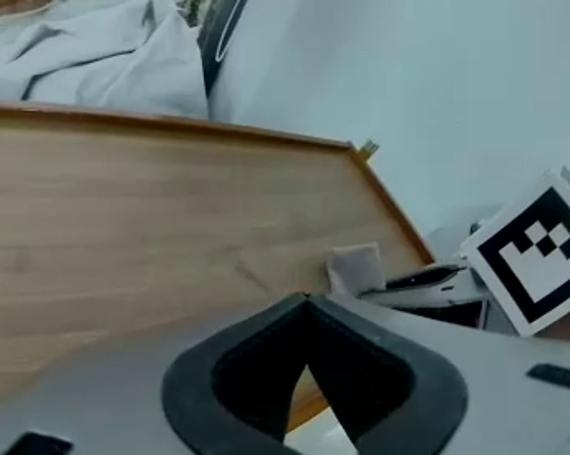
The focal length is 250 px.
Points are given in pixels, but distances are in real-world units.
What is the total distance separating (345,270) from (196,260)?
0.130m

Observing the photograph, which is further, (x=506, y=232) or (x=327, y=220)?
(x=327, y=220)

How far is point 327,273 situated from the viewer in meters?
0.246

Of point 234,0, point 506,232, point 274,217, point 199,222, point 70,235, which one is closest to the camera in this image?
point 506,232

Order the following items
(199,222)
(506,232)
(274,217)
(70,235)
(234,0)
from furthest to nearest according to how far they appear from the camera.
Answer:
(234,0) → (274,217) → (199,222) → (70,235) → (506,232)

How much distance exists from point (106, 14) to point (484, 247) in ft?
2.381

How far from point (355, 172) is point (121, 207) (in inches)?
12.58

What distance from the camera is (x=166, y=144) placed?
234 mm

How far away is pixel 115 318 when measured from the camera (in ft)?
0.478

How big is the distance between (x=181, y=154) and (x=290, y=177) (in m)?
0.130

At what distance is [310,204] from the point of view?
29.1 centimetres

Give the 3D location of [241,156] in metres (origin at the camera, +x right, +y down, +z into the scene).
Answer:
(-0.051, -0.081, 0.278)

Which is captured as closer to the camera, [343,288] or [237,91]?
[343,288]

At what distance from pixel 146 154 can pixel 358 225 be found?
25.2 cm

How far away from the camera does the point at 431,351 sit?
0.064 metres

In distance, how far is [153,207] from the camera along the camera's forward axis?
0.647 ft

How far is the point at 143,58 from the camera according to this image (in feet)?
1.030

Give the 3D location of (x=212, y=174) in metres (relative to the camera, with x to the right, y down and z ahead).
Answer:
(-0.074, -0.052, 0.245)

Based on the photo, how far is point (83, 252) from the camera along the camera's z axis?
0.503 ft

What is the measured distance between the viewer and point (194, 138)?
0.843 feet

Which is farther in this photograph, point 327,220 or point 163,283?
point 327,220

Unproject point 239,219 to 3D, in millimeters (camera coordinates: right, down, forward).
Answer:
(-43, -7, 234)

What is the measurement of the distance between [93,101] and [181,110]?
15.3 cm
